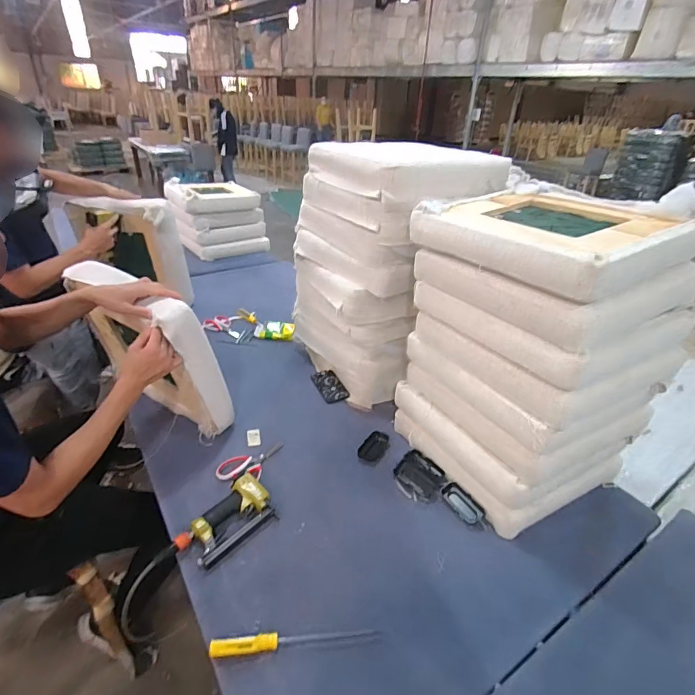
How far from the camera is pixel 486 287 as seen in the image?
0.86m

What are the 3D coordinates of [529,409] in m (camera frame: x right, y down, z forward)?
(0.370, 0.125, 0.847)

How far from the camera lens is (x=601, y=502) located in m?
1.09

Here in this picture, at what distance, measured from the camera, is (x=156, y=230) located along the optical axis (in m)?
1.73

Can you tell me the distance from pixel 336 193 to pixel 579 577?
1.12 meters

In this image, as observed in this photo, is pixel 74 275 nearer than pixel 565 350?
No

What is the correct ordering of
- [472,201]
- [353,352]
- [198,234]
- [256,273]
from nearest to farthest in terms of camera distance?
[472,201], [353,352], [256,273], [198,234]

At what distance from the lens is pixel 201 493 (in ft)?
3.45

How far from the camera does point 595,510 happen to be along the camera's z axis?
106.3cm

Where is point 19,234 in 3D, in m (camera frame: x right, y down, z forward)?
(-1.062, -0.365, 1.351)

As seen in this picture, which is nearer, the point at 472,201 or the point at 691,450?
the point at 472,201

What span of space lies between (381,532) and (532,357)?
0.51 meters

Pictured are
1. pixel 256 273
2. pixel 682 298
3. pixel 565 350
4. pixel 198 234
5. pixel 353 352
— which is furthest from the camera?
pixel 198 234

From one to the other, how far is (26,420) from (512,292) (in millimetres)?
1892

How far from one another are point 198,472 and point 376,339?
2.050 ft

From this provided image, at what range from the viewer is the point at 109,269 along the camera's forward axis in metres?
1.22

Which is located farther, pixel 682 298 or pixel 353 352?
pixel 353 352

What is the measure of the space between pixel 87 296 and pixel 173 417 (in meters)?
0.37

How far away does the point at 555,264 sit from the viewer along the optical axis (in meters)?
0.71

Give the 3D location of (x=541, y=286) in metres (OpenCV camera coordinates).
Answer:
(0.350, -0.110, 0.752)

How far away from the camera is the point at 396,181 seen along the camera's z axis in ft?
3.32

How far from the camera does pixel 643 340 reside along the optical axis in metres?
0.85

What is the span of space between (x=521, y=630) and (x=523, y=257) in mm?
715
